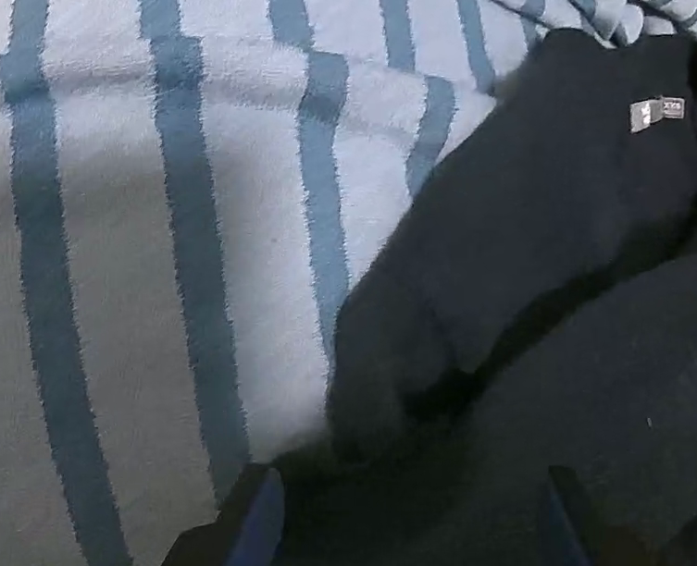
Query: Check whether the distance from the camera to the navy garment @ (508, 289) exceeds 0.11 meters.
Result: Yes
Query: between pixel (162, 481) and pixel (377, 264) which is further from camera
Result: Pixel (377, 264) is further.
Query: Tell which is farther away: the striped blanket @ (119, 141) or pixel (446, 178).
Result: My answer is pixel (446, 178).
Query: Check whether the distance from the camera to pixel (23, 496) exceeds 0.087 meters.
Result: Yes
